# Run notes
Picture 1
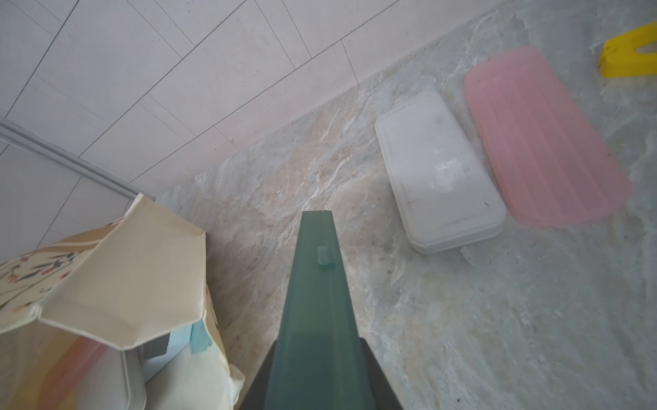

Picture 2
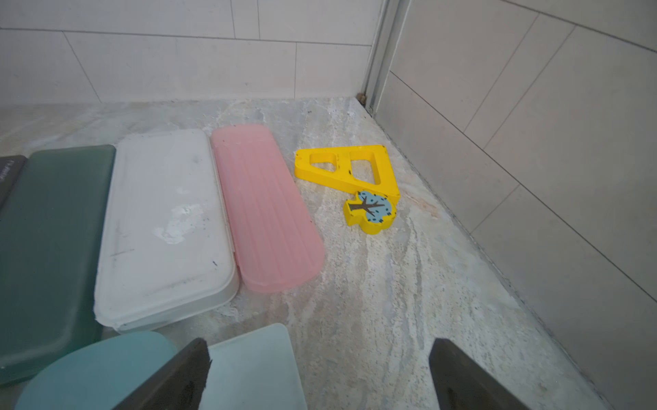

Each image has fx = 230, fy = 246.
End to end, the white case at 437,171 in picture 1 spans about 19.8 cm.
